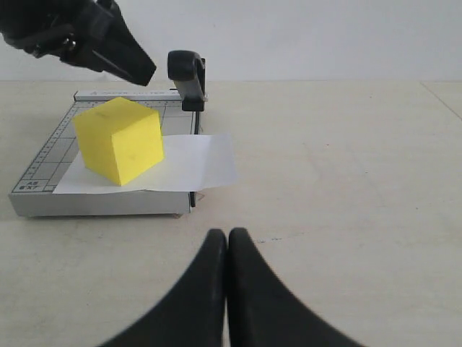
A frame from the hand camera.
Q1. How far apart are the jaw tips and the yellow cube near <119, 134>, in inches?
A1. Around 9.6 inches to the yellow cube near <119, 134>.

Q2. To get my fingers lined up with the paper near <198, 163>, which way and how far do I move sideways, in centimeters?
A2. For the paper near <198, 163>: 3.0 centimeters to the left.

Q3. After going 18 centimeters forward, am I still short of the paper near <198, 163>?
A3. Yep.

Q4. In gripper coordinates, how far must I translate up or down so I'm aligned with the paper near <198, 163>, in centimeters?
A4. For the arm to point straight at the paper near <198, 163>, its up/down shift in the gripper frame is 6.9 centimeters down.

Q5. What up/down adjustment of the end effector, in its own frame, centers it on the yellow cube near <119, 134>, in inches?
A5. The up/down move of the end effector in its own frame that lines it up with the yellow cube near <119, 134> is 0.9 inches down.

